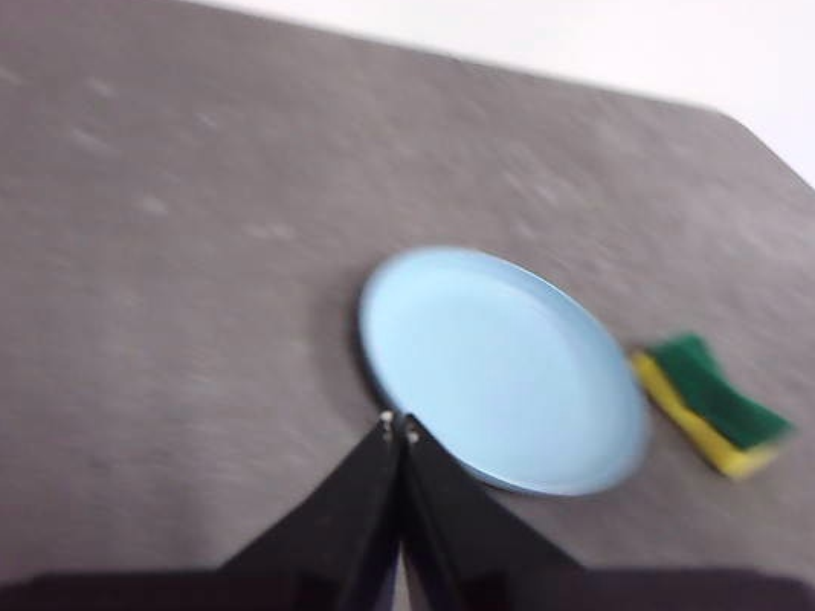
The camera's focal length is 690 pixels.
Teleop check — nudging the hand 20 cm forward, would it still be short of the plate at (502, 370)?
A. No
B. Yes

B

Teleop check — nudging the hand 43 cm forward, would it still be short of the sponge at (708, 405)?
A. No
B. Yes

A

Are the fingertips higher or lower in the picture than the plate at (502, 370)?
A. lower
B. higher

A

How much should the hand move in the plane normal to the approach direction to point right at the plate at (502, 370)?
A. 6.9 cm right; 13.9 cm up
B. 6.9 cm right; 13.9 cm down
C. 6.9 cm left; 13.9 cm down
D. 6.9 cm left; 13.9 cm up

B

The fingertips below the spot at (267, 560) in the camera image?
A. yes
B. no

B

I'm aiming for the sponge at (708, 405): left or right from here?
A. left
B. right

B

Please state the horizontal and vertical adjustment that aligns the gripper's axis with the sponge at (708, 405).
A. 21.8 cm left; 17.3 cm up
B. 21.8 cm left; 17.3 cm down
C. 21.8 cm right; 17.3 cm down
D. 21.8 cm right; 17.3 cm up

C

